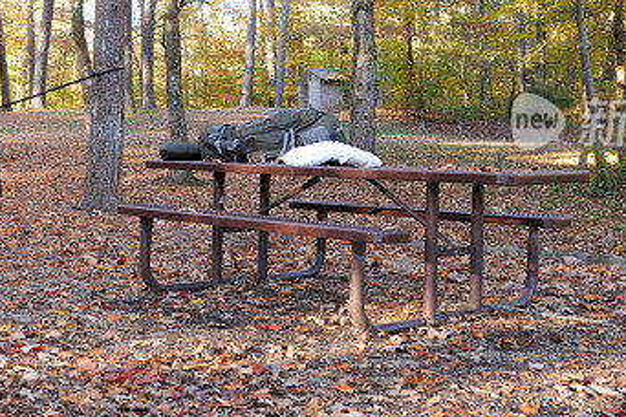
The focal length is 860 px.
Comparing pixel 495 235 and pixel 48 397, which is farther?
pixel 495 235

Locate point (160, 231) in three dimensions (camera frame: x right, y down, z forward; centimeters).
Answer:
(-125, 19, 694)

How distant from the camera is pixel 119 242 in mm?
6271

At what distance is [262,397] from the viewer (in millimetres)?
3388

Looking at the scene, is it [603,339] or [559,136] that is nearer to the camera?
[603,339]

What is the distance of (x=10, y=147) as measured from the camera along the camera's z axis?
1169cm

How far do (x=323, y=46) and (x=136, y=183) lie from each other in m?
18.9

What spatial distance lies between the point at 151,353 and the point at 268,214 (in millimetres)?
1590

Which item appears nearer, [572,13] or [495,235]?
[495,235]

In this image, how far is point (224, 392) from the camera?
3.43 m

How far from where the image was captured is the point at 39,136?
1376 centimetres

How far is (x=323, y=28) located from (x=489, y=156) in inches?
579

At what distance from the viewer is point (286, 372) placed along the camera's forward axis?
3.69 metres

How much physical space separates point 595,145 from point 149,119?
34.5 feet

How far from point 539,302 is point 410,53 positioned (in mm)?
21098

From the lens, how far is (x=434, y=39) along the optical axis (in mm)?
23639

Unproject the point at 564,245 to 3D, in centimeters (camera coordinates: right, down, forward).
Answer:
(211, 29, 780)

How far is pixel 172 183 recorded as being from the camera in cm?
945

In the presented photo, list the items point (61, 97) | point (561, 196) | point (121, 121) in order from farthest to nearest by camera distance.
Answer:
point (61, 97) → point (561, 196) → point (121, 121)

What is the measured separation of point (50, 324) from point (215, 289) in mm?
1200

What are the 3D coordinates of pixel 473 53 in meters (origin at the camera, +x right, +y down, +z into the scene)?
(4.30, -4.26, 23.96)

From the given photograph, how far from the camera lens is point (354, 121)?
9.74 metres

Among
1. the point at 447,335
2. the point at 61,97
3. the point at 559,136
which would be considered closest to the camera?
the point at 447,335
